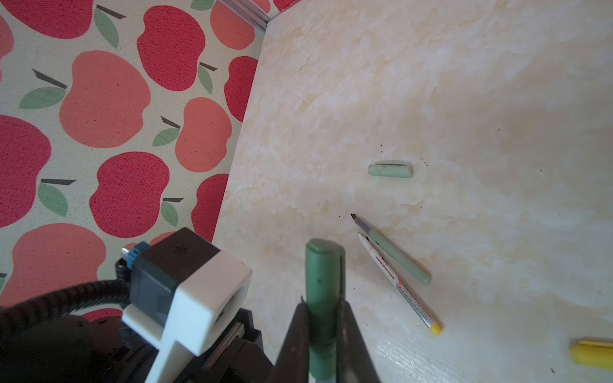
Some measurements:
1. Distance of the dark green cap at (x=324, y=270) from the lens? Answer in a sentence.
I'd estimate 0.08 m.
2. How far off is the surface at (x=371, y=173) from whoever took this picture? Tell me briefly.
0.31 m.
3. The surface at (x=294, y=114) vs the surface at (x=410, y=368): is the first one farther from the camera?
yes
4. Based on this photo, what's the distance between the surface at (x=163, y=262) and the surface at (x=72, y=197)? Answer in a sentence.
That's roughly 0.57 m.
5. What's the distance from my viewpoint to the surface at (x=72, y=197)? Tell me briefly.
About 0.52 m.
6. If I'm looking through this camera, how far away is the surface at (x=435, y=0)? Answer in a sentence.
It's roughly 0.30 m from the lens.
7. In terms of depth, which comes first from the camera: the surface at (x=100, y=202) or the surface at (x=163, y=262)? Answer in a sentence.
That's the surface at (x=163, y=262).
